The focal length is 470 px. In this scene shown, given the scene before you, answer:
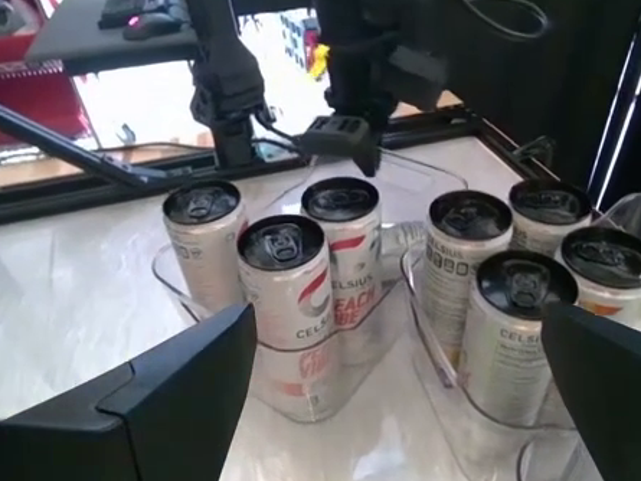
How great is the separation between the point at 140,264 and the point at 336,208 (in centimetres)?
32.0

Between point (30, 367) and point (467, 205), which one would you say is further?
point (30, 367)

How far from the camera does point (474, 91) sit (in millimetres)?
962

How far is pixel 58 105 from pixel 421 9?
236.9 centimetres

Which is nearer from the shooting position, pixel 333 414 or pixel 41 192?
pixel 333 414

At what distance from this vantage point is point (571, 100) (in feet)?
3.24

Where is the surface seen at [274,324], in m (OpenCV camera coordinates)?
(-0.028, 0.053, 0.298)

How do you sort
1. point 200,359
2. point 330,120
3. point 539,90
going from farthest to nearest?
point 539,90
point 330,120
point 200,359

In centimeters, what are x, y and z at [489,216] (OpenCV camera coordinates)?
(11.2, -1.6, 30.2)

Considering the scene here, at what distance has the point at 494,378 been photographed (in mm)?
262

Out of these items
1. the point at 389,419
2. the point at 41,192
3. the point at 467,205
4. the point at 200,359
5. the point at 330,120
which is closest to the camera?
the point at 200,359

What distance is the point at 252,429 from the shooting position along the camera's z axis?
14.80 inches

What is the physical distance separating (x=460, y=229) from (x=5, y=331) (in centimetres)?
45.4

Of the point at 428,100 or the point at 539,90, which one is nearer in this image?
the point at 428,100

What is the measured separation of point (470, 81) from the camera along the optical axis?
0.95 m

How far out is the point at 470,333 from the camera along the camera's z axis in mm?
266

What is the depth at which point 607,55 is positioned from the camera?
0.92m

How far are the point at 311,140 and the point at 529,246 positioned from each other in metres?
0.20

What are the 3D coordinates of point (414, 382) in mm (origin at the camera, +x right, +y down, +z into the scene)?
(81, 122, 395)

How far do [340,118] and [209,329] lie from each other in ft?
1.17

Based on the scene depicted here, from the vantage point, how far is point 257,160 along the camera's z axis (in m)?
0.68

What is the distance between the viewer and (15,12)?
204.6 centimetres

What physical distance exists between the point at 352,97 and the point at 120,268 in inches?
12.82
